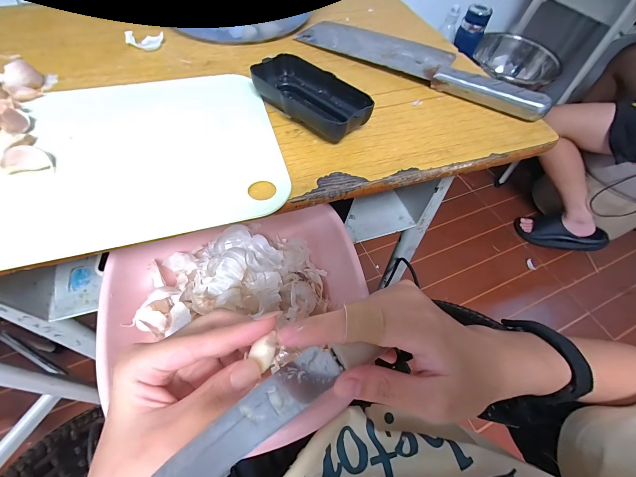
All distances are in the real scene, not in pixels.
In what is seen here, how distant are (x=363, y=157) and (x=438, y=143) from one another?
7.2cm

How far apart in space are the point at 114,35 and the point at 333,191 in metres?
0.338

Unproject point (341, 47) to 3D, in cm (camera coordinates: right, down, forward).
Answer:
(2.8, -22.2, 33.1)

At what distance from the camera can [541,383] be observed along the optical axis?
0.186 meters

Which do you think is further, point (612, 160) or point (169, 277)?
point (612, 160)

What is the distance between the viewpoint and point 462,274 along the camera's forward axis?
1.425 metres

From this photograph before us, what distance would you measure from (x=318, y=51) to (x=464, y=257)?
48.86 inches

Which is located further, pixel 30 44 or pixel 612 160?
pixel 612 160

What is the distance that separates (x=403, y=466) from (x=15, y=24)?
610 millimetres

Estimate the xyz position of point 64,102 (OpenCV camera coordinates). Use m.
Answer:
(-0.225, -0.121, 0.253)

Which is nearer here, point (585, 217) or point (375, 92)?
point (375, 92)

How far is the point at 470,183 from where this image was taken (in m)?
1.422

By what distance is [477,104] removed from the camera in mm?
286

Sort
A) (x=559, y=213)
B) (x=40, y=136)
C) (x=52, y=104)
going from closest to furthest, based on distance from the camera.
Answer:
(x=40, y=136) < (x=52, y=104) < (x=559, y=213)

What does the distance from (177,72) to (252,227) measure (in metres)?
0.178

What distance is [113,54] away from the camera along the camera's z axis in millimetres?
309

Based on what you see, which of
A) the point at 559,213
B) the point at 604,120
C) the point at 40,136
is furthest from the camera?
the point at 559,213

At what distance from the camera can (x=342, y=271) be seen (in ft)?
0.923

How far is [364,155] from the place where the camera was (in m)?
0.235

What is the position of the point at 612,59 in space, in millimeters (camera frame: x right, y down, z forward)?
(1276, -779, 1236)

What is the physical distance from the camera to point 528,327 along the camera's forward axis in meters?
0.229

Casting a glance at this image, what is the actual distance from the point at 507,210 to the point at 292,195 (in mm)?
1490

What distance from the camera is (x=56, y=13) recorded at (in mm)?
354
